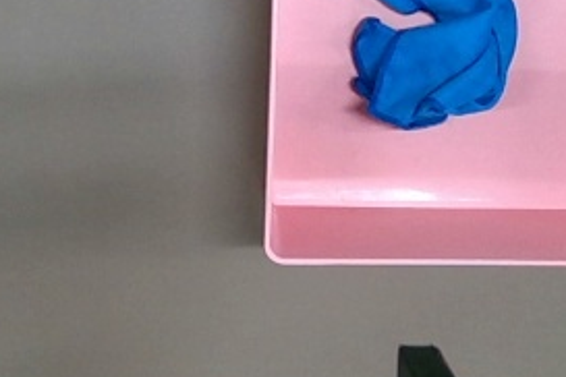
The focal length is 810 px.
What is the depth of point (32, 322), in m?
0.679
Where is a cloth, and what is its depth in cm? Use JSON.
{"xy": [428, 73], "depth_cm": 61.0}
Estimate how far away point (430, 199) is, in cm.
66.8
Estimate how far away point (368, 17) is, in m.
0.646
